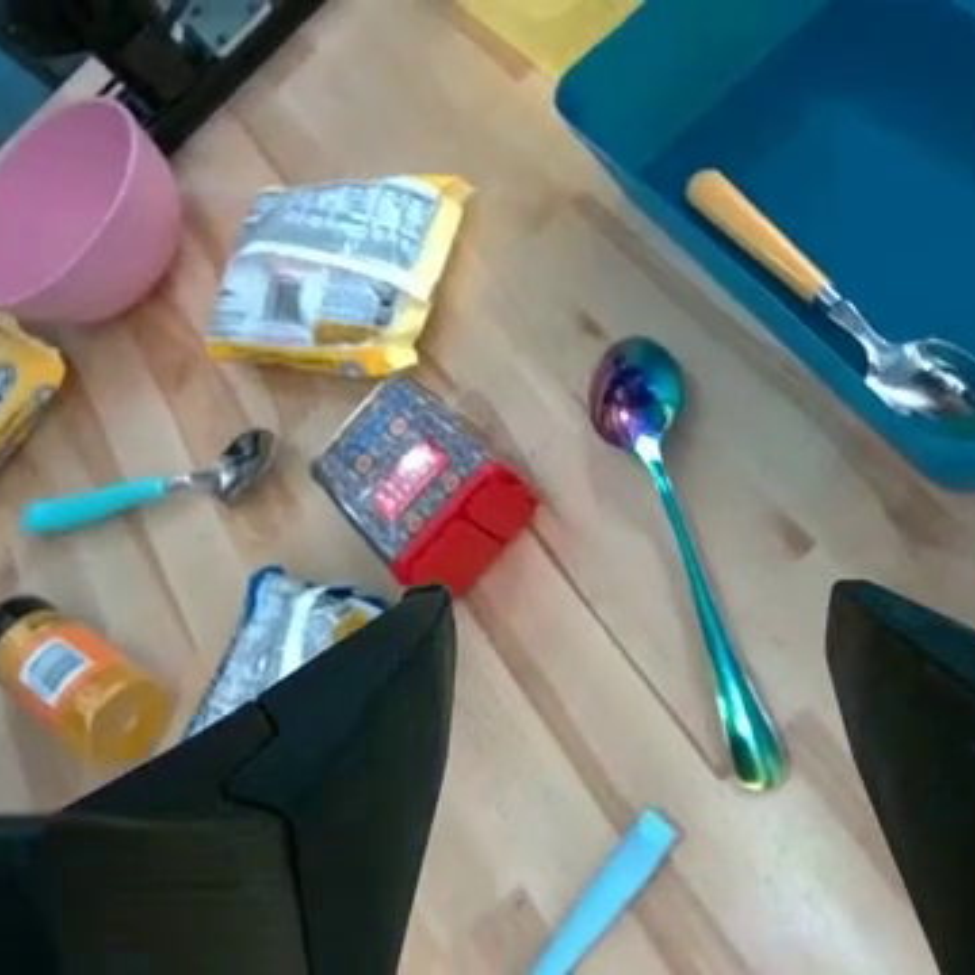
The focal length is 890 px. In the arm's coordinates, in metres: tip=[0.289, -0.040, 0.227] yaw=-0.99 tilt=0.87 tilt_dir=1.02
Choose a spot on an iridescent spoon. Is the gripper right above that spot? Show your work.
Iridescent spoon: at (640, 383)
Spot straight below the gripper: (912, 781)
Gap right in the picture ~ -0.084 m
Gap up in the picture ~ 0.163 m
Picture right, in the arm's axes = (cos(yaw), sin(yaw)) = (cos(-0.99), sin(-0.99)) = (0.549, -0.836)
Picture up, in the arm's axes = (-sin(yaw), cos(yaw)) = (0.836, 0.549)
Move = gap right * picture right + gap up * picture up = -0.084 * (0.549, -0.836) + 0.163 * (0.836, 0.549) = (0.090, 0.160) m
Goal = tip + move = (0.289, -0.040) + (0.090, 0.160) = (0.379, 0.120) m
Length of the move = sqrt(0.090**2 + 0.160**2) = 0.184 m
Lined up (within 0.02 m)? 0.184 >= 0.02, so no
